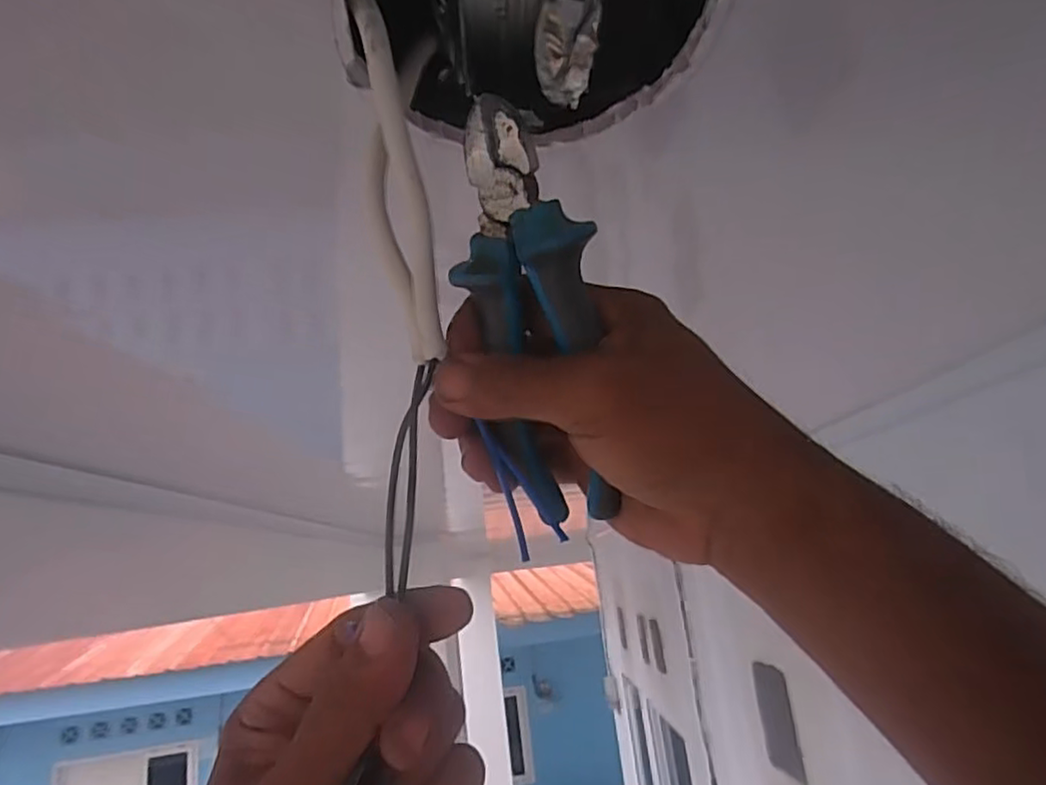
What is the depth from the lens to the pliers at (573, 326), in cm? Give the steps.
Edges: (513, 106), (551, 528)
Actual size across the line of sight ~ 15.0 cm
Apparent size = sqrt((551 - 513)**2 + (528 - 106)**2) = 424 px
Focal length ~ 650 px
Depth = focal length * actual size / apparent size = 650 * 15.0 / 424 = 23.0 cm
